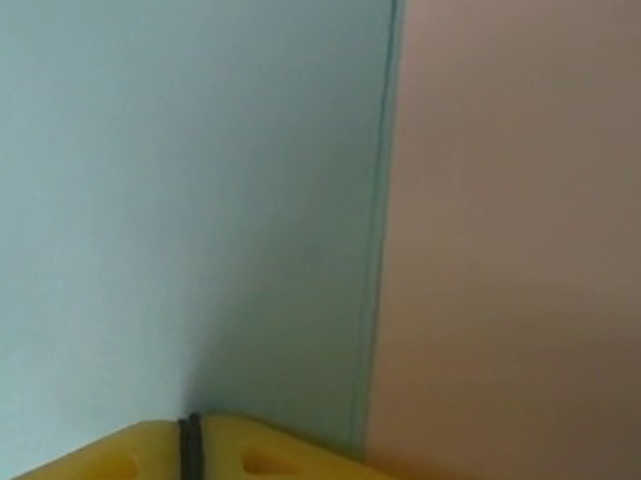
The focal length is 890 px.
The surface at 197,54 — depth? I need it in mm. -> Estimated at 78 mm.
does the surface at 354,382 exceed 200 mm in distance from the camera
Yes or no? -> no
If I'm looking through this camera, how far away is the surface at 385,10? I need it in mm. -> I'd say 69 mm.
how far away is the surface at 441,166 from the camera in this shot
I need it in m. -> About 0.072 m.
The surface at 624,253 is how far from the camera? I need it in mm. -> 68 mm or so.
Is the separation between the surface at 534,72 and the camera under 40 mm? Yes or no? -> no
